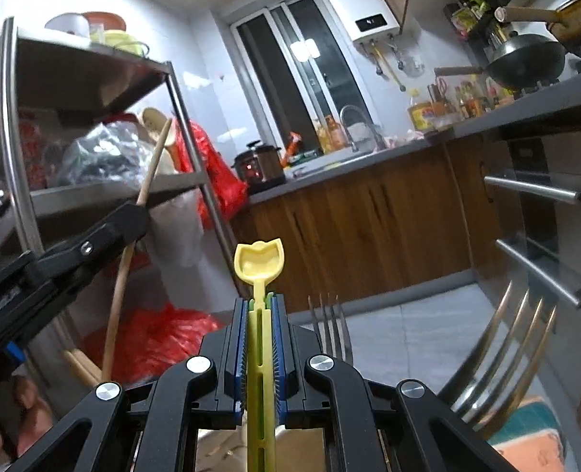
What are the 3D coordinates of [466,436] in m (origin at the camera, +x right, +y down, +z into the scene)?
(0.044, 0.048, 0.050)

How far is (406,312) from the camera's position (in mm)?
1396

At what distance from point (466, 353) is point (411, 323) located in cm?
37.8

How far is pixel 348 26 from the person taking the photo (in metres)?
1.546

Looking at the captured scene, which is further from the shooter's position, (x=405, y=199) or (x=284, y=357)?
(x=405, y=199)

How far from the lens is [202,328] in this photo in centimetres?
64.7

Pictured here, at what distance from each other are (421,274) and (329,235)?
0.537 m

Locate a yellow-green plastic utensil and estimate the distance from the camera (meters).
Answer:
[259, 268], 0.144 meters

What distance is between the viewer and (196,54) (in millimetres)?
1791

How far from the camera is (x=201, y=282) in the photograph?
1.256 metres

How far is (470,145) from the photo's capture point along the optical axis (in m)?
0.919

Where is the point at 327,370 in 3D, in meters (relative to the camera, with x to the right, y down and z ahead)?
(0.011, 0.038, 0.078)

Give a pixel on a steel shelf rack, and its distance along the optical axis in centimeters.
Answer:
[16,148], 29.4 centimeters

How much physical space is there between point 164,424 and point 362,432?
0.046 metres

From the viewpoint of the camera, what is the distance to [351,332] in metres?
1.421

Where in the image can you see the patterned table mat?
[534,460]

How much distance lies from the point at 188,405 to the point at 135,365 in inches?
22.21

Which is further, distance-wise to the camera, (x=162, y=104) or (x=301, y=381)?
(x=162, y=104)

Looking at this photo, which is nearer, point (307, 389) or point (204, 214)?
point (307, 389)

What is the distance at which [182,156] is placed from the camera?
1.190 meters
